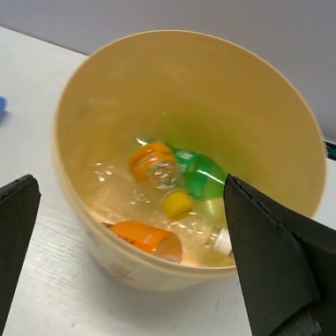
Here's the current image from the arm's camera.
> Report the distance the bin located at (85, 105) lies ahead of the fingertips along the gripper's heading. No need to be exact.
roughly 17 centimeters
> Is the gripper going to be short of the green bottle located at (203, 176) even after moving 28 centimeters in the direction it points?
no
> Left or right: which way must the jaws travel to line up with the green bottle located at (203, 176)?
right
